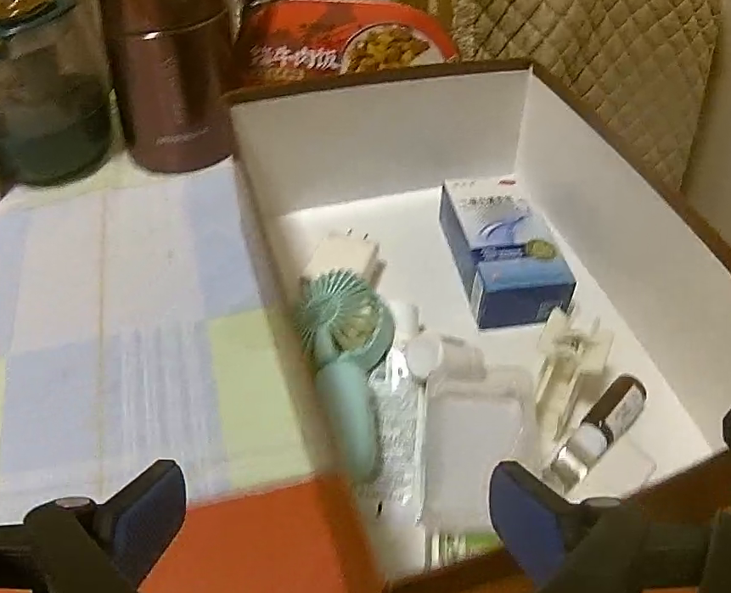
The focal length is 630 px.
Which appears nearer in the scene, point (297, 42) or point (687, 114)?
point (297, 42)

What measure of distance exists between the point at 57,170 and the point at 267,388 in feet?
1.01

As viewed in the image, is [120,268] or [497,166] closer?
[120,268]

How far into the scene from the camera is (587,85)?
0.70 m

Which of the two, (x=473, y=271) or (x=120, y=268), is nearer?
(x=473, y=271)

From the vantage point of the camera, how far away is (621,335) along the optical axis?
42.3cm

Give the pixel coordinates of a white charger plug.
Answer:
[348, 259]

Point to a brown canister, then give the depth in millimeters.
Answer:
(170, 59), 476 millimeters

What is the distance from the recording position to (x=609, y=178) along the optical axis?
41.5 cm

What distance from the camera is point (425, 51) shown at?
0.53 m

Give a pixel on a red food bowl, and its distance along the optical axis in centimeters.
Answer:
(348, 42), 53.4 centimeters

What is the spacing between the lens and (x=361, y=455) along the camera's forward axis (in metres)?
0.32

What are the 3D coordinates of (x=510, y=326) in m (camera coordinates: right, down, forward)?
(0.099, 0.020, 0.425)

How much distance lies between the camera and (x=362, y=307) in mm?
374

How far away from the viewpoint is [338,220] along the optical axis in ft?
1.63

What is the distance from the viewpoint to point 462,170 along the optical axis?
0.53 metres

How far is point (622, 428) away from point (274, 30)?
438mm

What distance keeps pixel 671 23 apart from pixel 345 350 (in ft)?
2.05

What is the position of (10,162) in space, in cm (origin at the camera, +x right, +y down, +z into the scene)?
(-32.1, -12.5, 50.5)

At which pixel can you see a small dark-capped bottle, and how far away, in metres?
(607,416), 0.348 metres

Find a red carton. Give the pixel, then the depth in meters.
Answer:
[229,577], 0.303 meters

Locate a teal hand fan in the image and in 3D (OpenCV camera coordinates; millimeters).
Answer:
(344, 339), at (-12, 25, 362)

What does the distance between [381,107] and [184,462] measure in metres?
0.29
